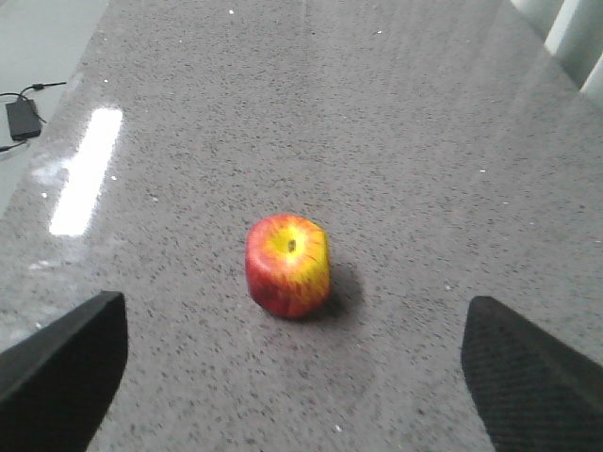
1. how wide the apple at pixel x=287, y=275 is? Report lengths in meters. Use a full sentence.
The width of the apple at pixel x=287, y=275 is 0.059 meters.
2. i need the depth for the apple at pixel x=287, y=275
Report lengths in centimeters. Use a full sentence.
The range from the camera to the apple at pixel x=287, y=275 is 32.2 centimeters.
